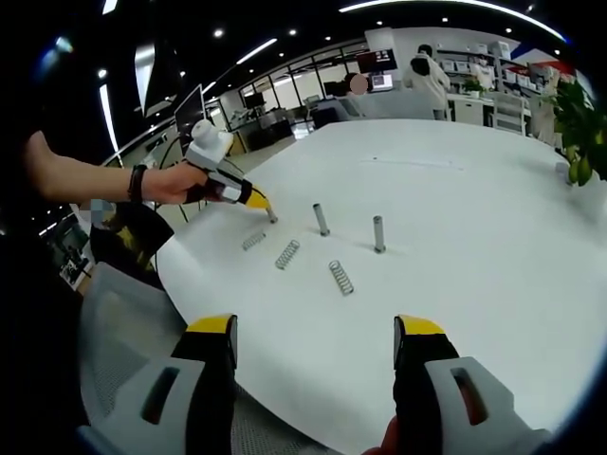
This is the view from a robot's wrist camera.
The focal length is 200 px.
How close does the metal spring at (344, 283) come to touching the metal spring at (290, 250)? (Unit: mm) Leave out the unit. 70
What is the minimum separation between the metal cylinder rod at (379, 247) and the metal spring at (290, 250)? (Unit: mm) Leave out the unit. 128
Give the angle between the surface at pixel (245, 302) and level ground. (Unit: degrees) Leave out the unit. 0
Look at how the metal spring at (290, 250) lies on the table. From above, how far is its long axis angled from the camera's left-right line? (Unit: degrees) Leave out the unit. 59
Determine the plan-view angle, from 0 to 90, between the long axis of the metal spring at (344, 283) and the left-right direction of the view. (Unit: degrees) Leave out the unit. 75
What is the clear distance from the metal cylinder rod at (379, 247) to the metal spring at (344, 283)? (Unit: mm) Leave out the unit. 53
